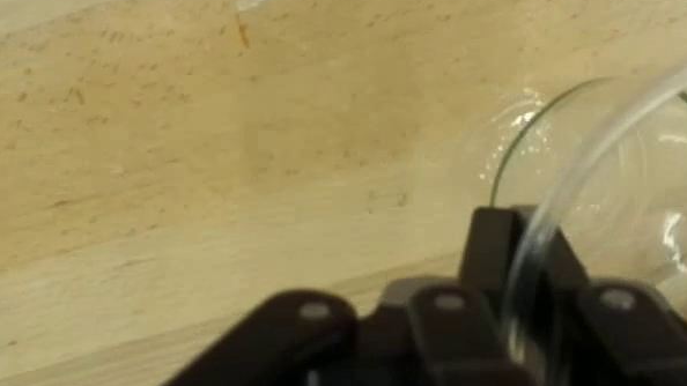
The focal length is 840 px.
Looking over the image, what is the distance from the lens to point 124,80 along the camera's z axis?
1.066 ft

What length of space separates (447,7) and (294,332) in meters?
0.218

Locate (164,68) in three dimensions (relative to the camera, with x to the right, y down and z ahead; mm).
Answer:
(-67, -47, 324)

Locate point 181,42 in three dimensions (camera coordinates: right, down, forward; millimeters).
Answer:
(-61, -56, 321)

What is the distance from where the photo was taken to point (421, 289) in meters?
0.140

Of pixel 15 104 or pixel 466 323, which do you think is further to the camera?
pixel 15 104

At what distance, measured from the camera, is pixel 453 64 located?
320 mm

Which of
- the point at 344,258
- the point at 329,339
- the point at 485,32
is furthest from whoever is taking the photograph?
the point at 344,258

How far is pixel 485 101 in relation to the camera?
0.324 meters

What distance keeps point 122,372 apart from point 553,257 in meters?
0.248

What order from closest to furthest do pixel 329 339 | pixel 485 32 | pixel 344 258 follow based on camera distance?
1. pixel 329 339
2. pixel 485 32
3. pixel 344 258

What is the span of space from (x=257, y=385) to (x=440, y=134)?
0.227 meters

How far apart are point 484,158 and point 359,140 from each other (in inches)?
1.94

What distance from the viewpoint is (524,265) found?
153 millimetres

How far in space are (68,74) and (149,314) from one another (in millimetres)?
100

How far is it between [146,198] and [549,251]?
0.215 m

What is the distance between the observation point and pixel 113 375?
13.94 inches

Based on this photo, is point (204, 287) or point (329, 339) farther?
point (204, 287)

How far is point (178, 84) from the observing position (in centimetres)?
32.5

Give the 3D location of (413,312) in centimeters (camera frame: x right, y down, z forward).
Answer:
(1.1, 1.9, 13.0)

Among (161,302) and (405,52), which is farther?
(161,302)

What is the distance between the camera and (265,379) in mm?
112

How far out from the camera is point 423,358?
11.5 cm
